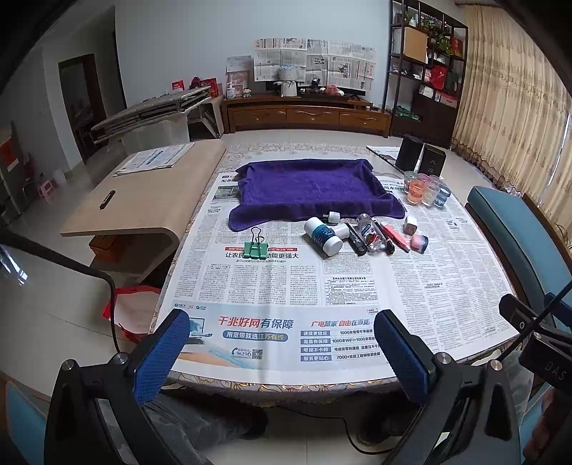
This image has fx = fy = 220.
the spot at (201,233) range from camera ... 0.426 m
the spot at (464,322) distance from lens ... 0.272 m
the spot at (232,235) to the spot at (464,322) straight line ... 0.469 m
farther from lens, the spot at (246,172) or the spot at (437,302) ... the spot at (246,172)
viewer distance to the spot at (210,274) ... 0.357 m
